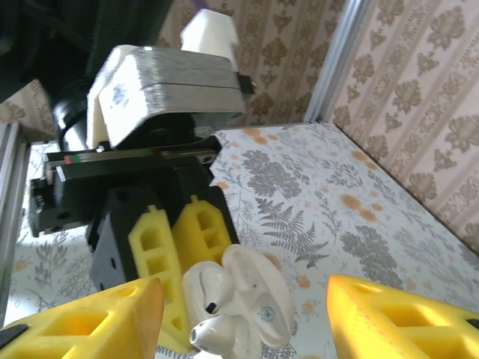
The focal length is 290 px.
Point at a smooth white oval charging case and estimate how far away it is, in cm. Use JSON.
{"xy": [260, 307], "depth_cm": 12.5}
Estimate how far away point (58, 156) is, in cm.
12.7
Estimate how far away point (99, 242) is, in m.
0.132
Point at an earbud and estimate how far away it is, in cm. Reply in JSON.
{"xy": [213, 336], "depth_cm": 11.4}
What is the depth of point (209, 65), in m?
0.104
